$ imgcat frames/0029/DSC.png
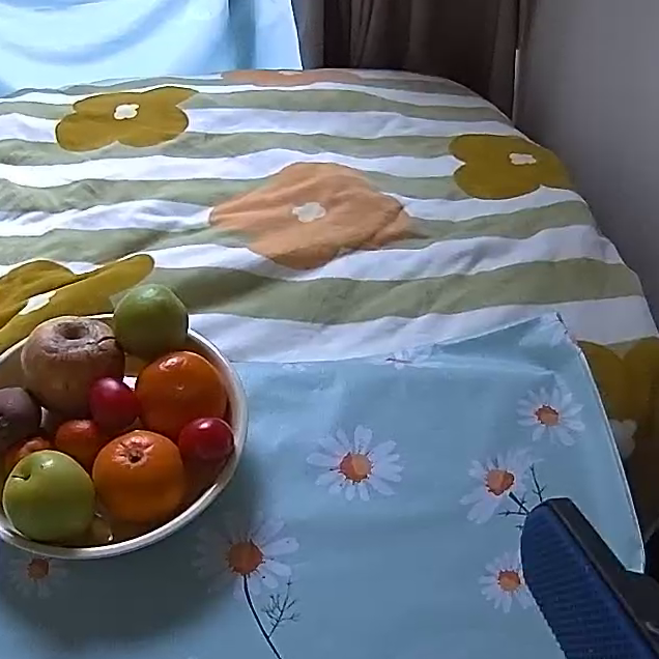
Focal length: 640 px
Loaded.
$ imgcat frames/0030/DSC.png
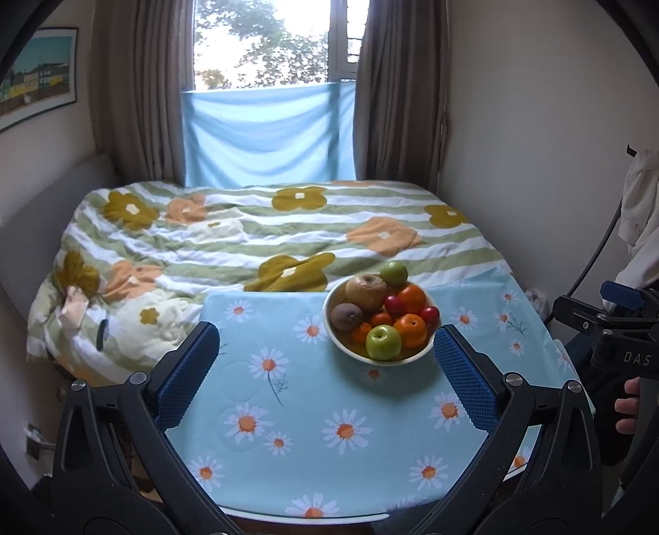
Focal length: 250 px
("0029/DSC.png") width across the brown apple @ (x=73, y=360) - 6.9 centimetres
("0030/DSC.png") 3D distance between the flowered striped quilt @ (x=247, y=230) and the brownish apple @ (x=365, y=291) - 73.5 centimetres
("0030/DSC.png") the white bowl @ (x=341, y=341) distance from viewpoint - 39.0 centimetres
